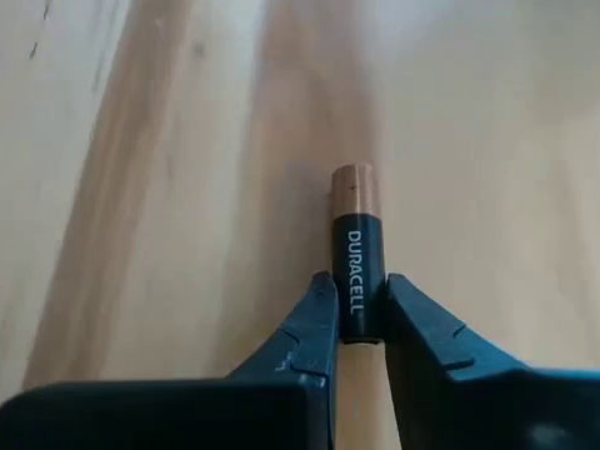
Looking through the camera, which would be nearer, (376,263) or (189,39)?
(376,263)

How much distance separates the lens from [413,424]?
0.245ft

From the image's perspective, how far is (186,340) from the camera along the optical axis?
105 millimetres

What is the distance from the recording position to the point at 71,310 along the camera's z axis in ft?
0.343

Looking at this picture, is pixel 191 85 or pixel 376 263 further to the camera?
pixel 191 85

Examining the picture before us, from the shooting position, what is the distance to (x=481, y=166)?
0.436 ft

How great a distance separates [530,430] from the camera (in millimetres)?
39

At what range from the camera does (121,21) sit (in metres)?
0.133

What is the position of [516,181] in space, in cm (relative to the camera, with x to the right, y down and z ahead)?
(7.3, -1.5, 13.3)

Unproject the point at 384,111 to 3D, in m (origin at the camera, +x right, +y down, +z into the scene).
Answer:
(0.029, -0.038, 0.135)

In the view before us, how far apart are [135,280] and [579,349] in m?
0.129

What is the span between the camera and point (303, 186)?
12.3cm

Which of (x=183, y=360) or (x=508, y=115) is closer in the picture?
(x=183, y=360)

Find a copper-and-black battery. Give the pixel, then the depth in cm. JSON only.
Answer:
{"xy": [354, 244], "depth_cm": 10.1}

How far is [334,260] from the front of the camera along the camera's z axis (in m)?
0.103

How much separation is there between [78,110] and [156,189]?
0.112 ft

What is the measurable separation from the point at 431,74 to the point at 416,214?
55mm

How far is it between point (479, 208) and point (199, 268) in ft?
0.289
